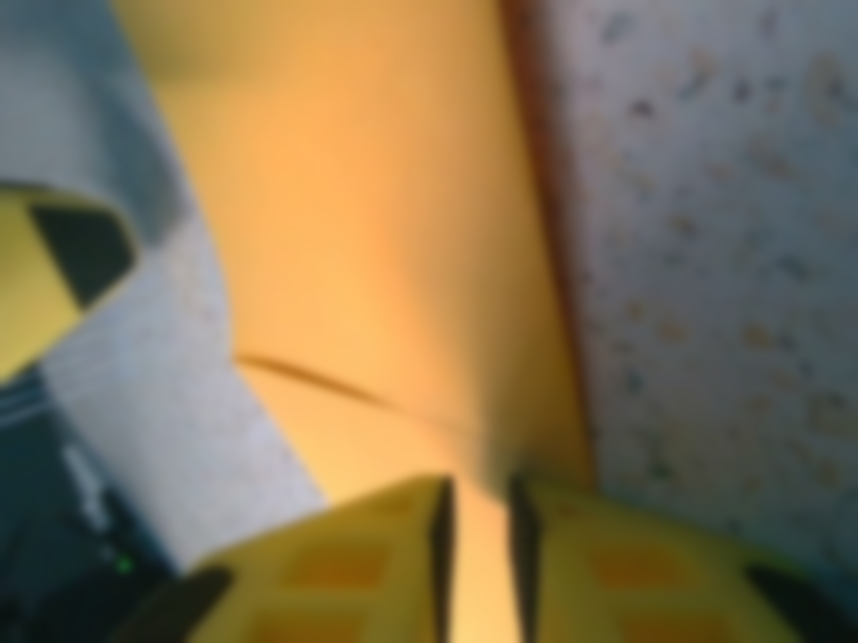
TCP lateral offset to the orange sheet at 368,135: 1.7 cm to the left
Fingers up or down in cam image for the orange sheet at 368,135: up
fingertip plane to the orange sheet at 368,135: 1.8 cm
